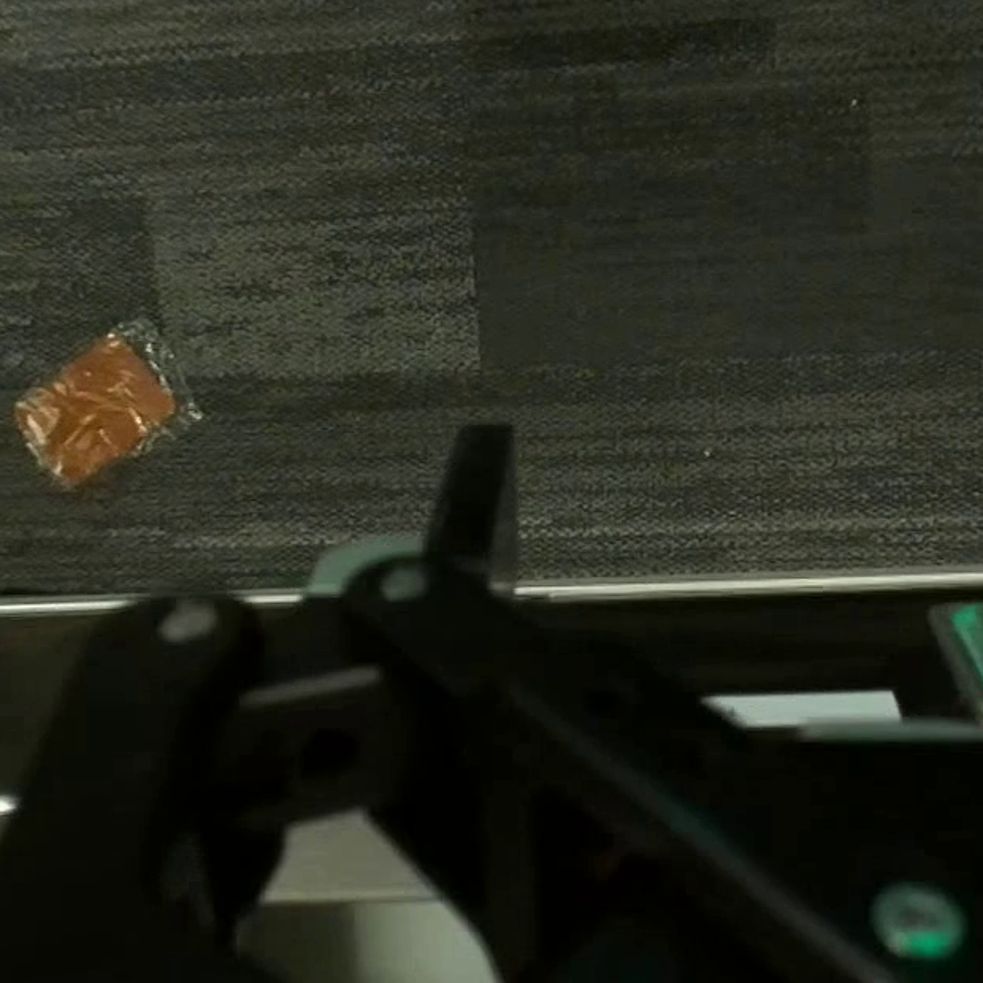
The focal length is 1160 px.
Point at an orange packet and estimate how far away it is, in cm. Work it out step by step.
Pixel: (97, 409)
Edges: (70, 357), (136, 457)
Span in the image = √((136 - 70)² + (457 - 357)²) = 120 px
True span ≈ 11.9 cm
Depth = focal length · true span / span in the image = 1160 · 11.9 / 120 = 115.0 cm
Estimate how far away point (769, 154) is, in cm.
104.6
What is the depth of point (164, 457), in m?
1.156
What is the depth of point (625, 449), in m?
1.101
